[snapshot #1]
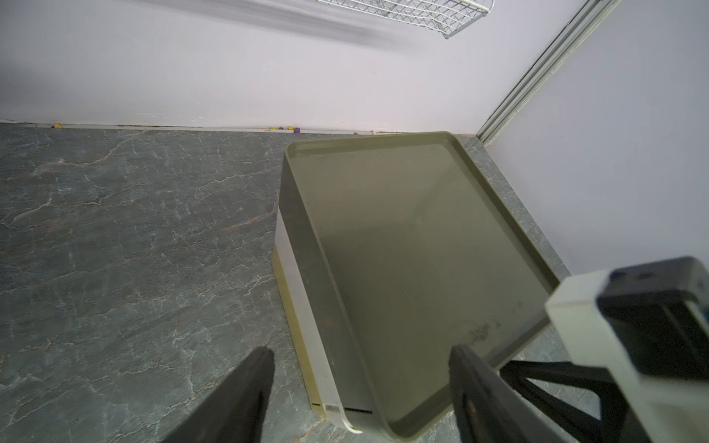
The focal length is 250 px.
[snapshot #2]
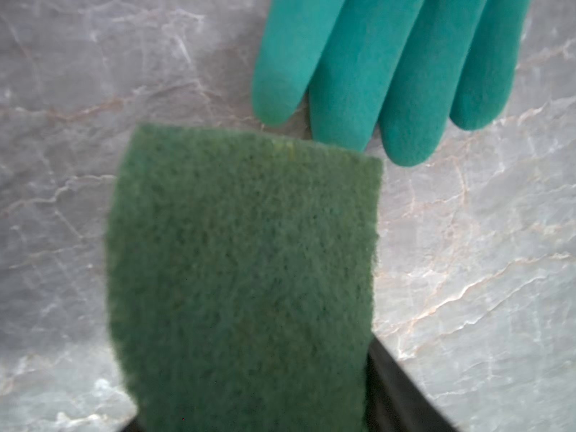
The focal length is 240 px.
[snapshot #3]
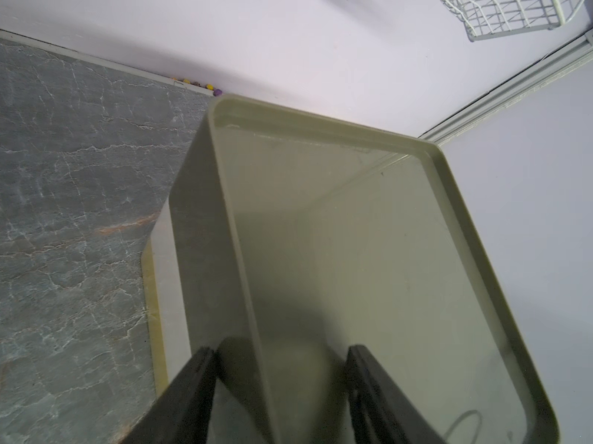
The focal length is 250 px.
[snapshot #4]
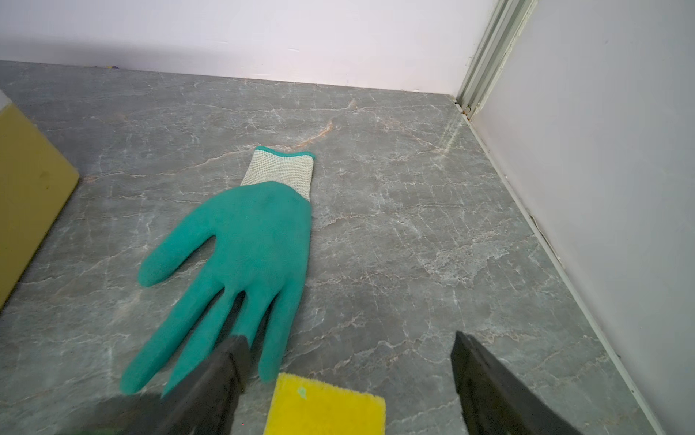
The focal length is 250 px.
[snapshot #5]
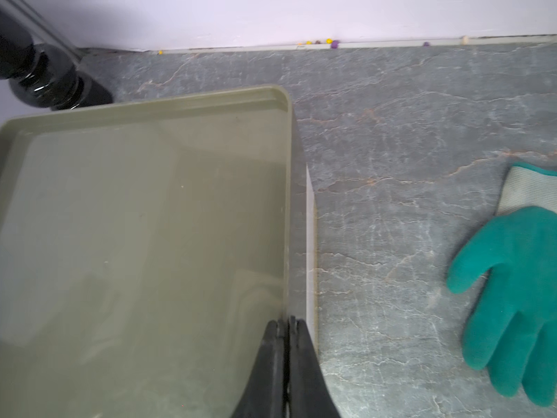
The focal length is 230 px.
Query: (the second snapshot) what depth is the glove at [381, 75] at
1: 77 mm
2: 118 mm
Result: 1
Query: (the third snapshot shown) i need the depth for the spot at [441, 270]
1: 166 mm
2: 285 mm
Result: 1
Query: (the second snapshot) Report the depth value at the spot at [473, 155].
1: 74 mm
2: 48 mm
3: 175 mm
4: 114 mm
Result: 4
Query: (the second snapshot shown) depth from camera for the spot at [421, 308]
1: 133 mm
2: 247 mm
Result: 1
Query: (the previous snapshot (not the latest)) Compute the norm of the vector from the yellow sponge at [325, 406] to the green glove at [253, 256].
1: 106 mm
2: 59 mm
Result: 1
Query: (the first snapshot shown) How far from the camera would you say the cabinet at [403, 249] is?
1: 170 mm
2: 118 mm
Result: 1
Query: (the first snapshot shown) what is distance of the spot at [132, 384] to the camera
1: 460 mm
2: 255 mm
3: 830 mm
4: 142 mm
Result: 2
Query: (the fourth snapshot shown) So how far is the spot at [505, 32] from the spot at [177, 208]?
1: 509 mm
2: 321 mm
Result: 1
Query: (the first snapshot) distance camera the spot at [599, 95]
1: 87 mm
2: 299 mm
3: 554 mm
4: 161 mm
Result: 3
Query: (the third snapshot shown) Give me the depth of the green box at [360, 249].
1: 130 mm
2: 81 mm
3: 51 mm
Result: 1
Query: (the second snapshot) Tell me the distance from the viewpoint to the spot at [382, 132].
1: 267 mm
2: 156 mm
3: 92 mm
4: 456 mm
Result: 3
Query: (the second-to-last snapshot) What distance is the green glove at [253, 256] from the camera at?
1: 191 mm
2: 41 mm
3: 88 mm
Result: 1
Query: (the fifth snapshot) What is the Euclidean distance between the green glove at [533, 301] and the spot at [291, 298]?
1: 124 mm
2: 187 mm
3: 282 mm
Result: 3
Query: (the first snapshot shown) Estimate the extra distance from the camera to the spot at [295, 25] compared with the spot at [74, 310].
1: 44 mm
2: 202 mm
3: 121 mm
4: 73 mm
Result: 3
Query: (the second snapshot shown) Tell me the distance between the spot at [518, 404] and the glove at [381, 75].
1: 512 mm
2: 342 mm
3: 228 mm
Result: 3
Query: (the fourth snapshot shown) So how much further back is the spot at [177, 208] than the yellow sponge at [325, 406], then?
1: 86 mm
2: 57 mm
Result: 1
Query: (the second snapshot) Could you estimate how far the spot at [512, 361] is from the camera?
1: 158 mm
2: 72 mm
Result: 1
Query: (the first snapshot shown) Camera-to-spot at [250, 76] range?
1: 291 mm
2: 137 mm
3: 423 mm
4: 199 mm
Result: 3
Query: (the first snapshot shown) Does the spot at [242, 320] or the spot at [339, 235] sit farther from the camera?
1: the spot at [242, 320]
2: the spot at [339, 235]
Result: 1
